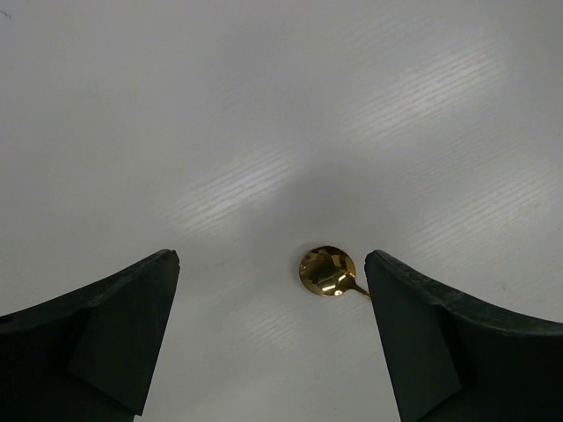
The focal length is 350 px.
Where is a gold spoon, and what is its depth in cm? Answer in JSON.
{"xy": [327, 268], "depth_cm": 24.9}
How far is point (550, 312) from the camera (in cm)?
27.2
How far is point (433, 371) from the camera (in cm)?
8.3
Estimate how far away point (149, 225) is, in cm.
27.0
